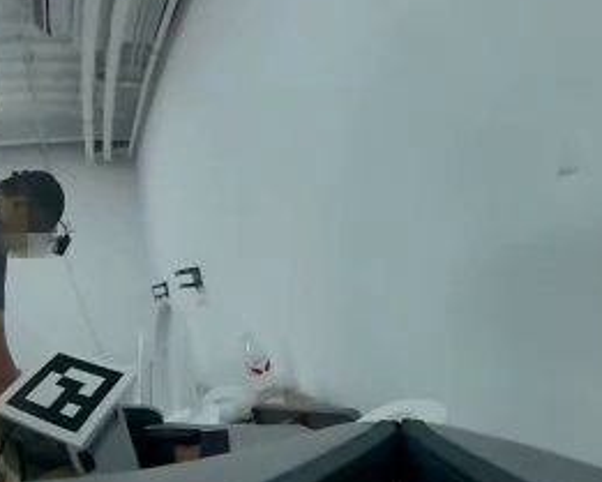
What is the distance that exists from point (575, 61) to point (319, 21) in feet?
1.869

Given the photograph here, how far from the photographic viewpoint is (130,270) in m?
3.303

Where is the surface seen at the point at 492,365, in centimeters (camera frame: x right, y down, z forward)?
(26.2, 18.0, 42.0)

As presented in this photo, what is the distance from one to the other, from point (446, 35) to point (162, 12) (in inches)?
77.02

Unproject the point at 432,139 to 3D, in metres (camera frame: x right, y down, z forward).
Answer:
(0.189, -0.155, 0.481)

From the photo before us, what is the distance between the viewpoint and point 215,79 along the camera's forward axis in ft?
4.247

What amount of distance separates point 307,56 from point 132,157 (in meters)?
3.230

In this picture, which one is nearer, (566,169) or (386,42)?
(566,169)

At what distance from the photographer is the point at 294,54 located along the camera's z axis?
806 mm

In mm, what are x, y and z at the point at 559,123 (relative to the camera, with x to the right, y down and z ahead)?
(285, -142, 313)

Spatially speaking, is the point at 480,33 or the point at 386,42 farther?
the point at 386,42

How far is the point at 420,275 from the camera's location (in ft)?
1.734

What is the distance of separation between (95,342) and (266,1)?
318.3 cm

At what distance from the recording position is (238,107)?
1.114 metres

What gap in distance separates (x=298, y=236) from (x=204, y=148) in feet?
2.659

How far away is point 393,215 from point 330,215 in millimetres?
184

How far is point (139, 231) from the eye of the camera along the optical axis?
339.0 centimetres

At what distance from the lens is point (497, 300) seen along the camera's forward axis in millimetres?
409

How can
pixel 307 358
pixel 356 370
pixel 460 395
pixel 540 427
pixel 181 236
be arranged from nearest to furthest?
pixel 540 427 < pixel 460 395 < pixel 356 370 < pixel 307 358 < pixel 181 236

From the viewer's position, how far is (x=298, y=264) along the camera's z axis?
34.16 inches

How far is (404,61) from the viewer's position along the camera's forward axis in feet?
1.682

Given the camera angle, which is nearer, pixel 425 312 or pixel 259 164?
pixel 425 312

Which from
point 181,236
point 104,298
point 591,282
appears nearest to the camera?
point 591,282
